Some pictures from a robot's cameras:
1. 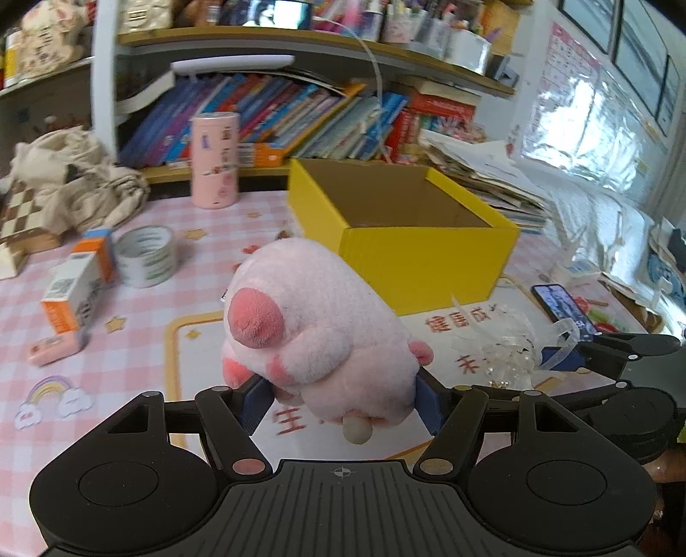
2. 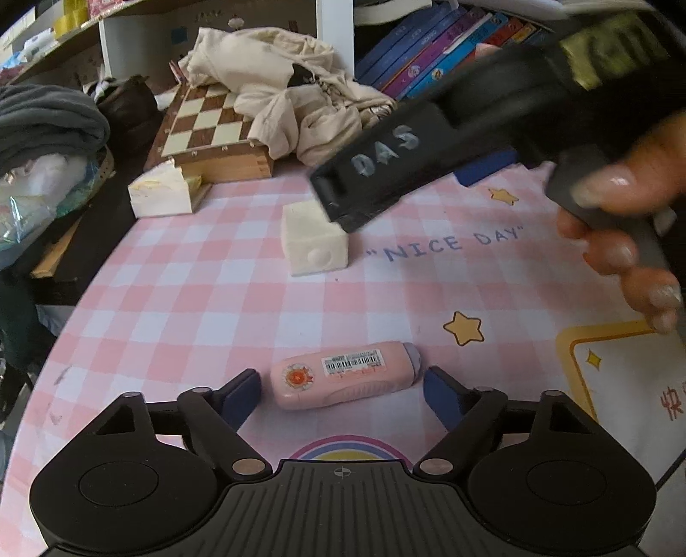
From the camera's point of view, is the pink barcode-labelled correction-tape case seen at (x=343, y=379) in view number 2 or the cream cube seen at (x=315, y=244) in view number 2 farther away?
the cream cube
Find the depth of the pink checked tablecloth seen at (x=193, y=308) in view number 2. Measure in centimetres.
approx. 19.9 centimeters
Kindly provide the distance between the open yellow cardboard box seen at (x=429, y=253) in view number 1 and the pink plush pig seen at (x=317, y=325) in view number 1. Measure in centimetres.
approx. 23.2 centimeters
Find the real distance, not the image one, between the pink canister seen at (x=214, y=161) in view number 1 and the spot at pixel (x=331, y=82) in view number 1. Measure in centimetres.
approx. 34.8 centimeters
